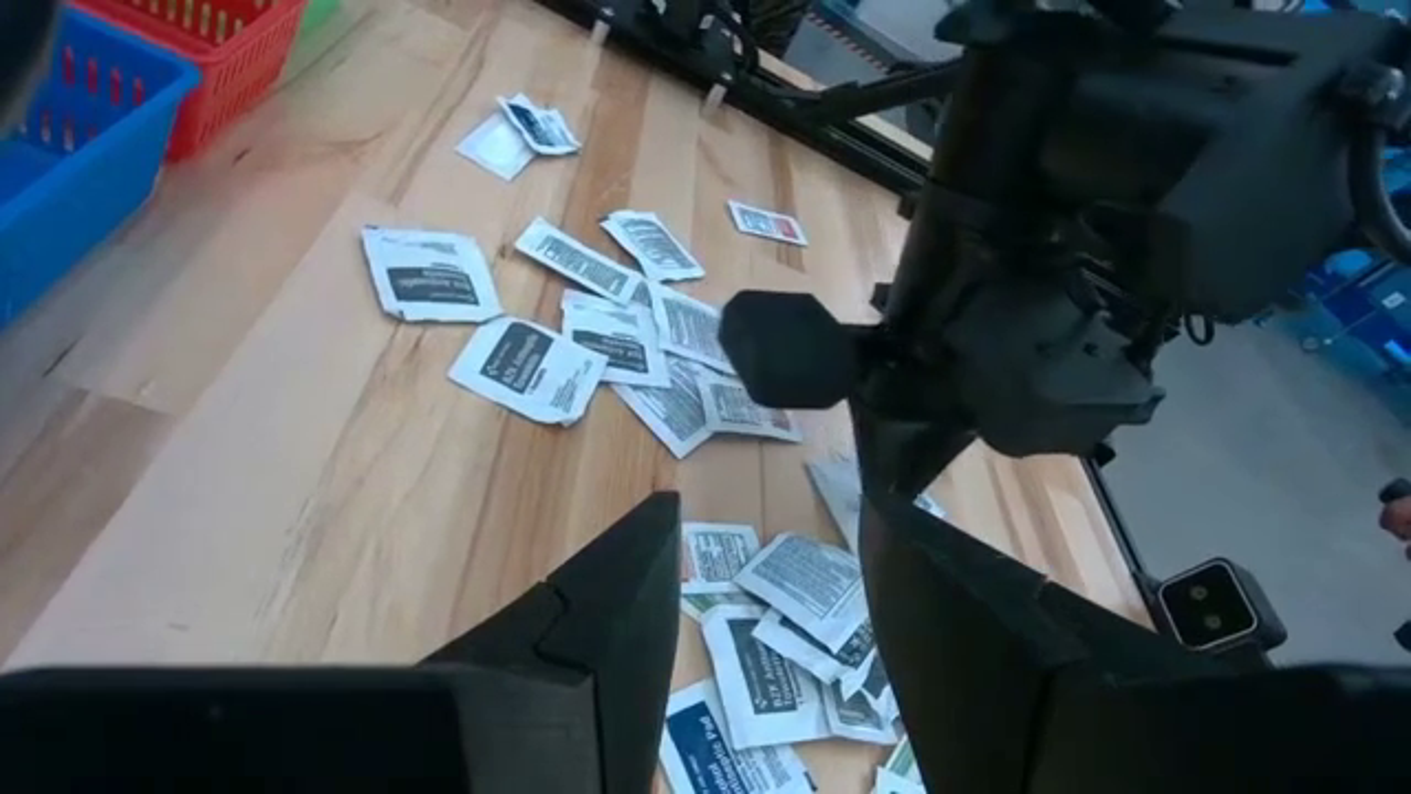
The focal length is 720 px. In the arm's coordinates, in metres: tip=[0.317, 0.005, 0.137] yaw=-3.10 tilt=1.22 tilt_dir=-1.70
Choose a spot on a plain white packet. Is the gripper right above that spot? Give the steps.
Plain white packet: pixel (772, 693)
Spot straight below the gripper: below the image
Gap right in the image ~ 0.081 m
Gap up in the image ~ 0.053 m
Image right, in the arm's axes = (cos(yaw), sin(yaw)) = (cos(-3.10), sin(-3.10)) = (-0.999, -0.042)
Image up, in the arm's axes = (-sin(yaw), cos(yaw)) = (0.042, -0.999)
Move = gap right * image right + gap up * image up = 0.081 * (-0.999, -0.042) + 0.053 * (0.042, -0.999) = (-0.079, -0.056) m
Target = tip + move = (0.317, 0.005) + (-0.079, -0.056) = (0.238, -0.051) m
Length of the move = sqrt((-0.079)**2 + (-0.056)**2) = 0.097 m
Lined up (within 0.02 m)? 0.097 >= 0.02, so no
